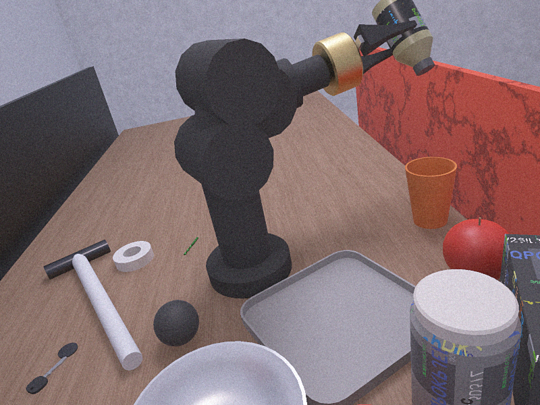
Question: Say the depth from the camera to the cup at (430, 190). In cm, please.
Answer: 59.9cm

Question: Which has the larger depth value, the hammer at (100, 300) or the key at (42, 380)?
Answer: The hammer

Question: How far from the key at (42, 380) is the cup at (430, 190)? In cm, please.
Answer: 58.6cm

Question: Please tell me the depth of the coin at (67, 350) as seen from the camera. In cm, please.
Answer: 53.5cm

